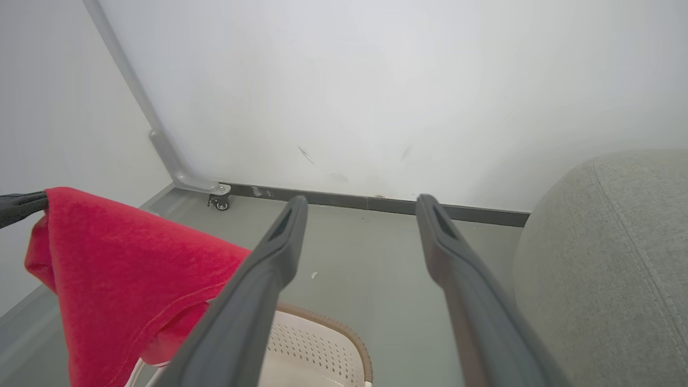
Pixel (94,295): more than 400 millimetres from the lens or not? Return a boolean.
False
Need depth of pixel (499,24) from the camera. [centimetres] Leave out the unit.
41.6
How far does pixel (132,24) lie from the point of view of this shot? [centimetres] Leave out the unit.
62.2
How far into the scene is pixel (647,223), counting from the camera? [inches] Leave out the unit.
8.3
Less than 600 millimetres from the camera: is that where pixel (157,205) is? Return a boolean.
False
